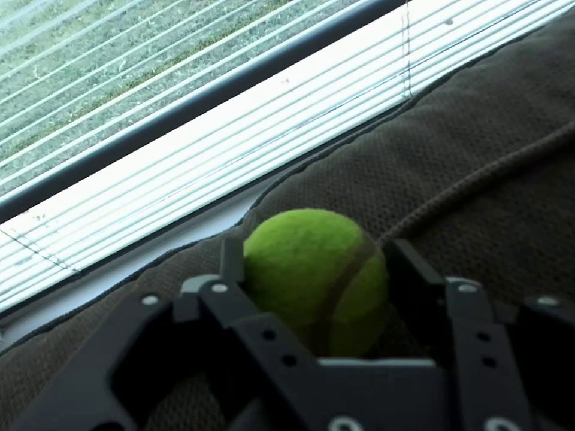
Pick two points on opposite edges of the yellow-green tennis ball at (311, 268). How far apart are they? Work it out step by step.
Actual span ≈ 5.8 cm
Edges: (259, 225), (382, 327)
Span in the image = √((382 − 259)² + (327 − 225)²) = 160 px
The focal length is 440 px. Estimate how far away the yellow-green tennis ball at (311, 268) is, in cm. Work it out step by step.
Depth = focal length × actual span / span in the image = 440 × 5.8 / 160 = 15.9 cm
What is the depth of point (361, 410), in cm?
7.3
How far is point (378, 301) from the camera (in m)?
0.15
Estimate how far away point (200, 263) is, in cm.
23.6
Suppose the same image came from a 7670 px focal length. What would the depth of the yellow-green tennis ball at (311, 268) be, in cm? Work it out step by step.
Depth = focal length × actual span / span in the image = 7670 × 5.8 / 160 = 278.0 cm
